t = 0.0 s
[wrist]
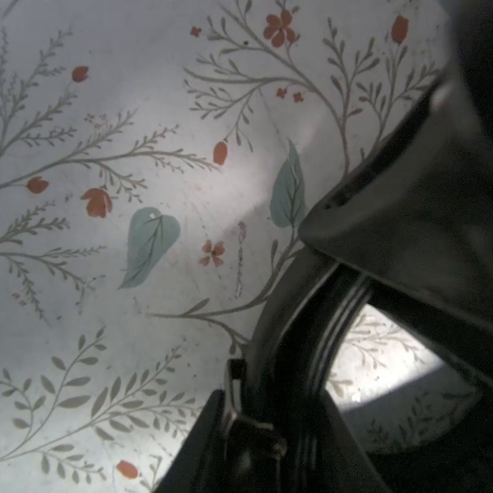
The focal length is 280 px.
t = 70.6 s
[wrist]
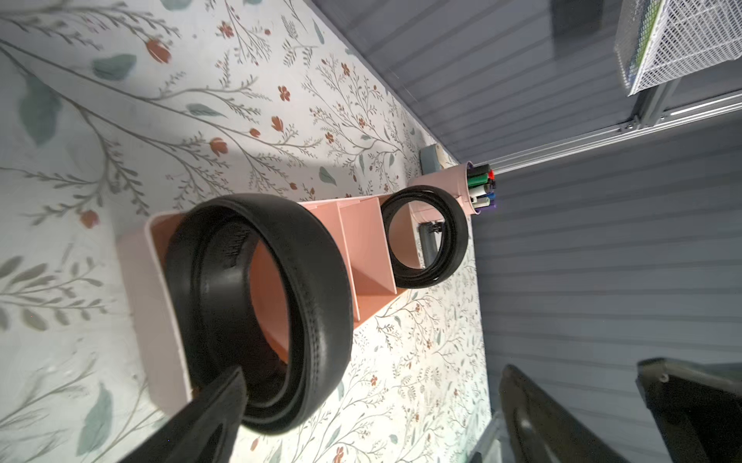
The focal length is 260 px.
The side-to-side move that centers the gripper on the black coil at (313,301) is 0.025 meters to the left.
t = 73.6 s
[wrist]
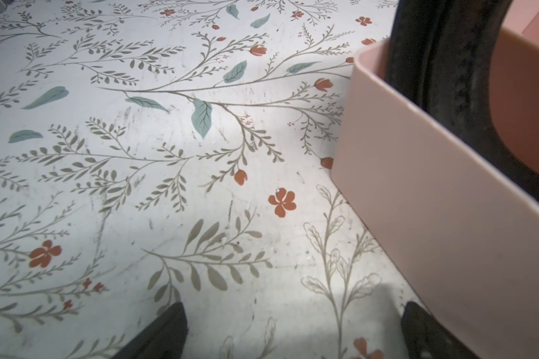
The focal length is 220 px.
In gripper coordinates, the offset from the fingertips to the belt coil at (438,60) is 0.049 meters to the right, 0.091 meters up and 0.023 meters forward.
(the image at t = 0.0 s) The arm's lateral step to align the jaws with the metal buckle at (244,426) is 0.007 meters to the left.
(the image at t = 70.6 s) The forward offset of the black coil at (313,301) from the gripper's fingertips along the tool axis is 0.025 meters.
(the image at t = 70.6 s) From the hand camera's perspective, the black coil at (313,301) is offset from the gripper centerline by 0.012 meters up.
